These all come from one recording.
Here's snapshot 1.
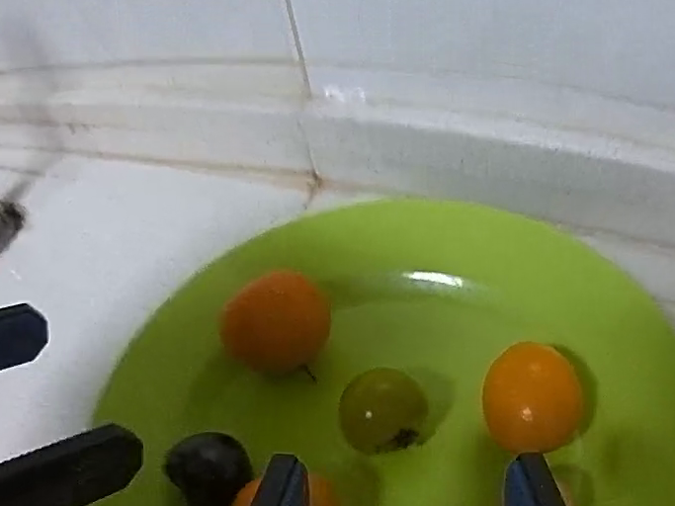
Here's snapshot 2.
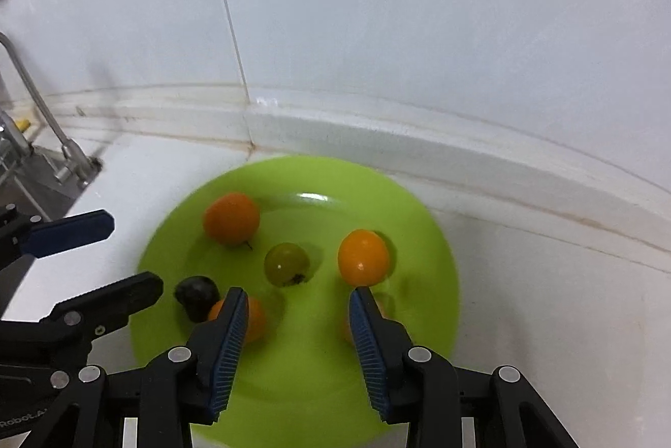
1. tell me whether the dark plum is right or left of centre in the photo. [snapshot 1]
left
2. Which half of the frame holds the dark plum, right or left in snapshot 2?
left
